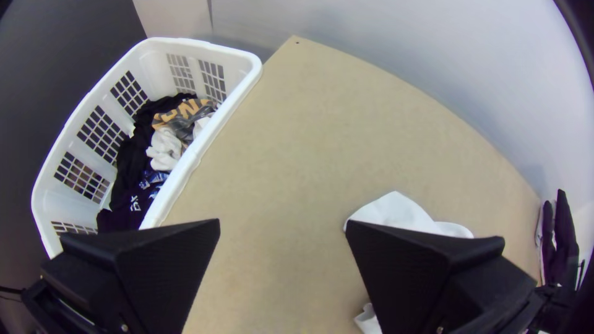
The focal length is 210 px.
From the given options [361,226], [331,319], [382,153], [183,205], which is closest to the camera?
[361,226]

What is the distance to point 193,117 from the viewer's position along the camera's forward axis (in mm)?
477

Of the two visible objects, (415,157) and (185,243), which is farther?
(415,157)

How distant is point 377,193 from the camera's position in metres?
0.280

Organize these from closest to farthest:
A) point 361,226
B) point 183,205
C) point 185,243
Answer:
point 185,243, point 361,226, point 183,205

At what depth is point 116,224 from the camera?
0.383 metres

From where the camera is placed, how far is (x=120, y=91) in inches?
16.70

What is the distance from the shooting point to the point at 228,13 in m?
0.562

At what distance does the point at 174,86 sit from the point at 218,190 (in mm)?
442

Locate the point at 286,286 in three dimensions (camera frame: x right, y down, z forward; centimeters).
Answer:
(0.6, 13.8, 23.0)

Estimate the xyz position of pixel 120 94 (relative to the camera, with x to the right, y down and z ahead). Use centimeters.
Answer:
(-43.7, -20.7, 43.1)

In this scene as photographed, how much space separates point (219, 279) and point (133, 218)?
0.336 metres

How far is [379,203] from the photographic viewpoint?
0.272 meters

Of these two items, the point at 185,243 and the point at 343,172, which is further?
the point at 343,172

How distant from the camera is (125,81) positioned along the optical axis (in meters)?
0.424

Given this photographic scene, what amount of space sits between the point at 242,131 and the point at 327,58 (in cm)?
24.5

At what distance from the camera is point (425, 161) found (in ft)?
1.003

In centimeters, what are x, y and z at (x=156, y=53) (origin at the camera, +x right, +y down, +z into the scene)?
(-33.8, -31.8, 43.9)

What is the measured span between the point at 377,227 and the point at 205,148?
10.43 inches

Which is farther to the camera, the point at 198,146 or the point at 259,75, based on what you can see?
the point at 259,75

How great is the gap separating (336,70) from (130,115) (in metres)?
0.563

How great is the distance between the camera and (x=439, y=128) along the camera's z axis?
337 mm

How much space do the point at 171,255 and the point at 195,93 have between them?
22.51 inches
